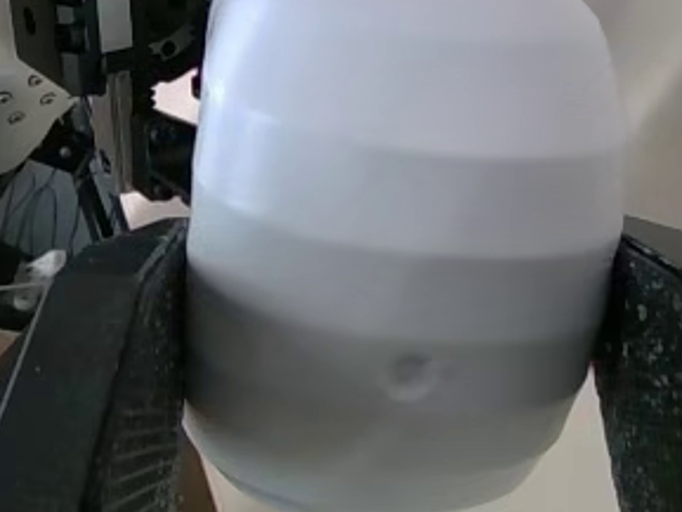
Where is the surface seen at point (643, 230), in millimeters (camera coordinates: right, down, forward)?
(29, -3, 91)

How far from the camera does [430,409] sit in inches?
3.38

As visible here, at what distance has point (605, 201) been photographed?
86 mm

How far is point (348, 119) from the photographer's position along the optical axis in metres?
0.08

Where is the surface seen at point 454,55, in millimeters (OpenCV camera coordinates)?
(10, -18, 82)

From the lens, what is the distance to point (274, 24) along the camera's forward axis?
84 millimetres

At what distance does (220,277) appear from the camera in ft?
0.28

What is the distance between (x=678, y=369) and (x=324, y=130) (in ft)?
0.11

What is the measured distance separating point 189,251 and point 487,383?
1.21 inches

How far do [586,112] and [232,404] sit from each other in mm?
44

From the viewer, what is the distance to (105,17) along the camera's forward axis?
0.18 m

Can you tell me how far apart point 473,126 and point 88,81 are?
122mm

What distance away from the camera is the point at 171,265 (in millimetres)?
87

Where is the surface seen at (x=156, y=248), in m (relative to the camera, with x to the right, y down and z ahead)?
(-0.017, -0.001, 0.086)

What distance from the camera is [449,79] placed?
81 millimetres

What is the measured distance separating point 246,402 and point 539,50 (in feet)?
0.14

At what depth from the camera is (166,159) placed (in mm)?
202
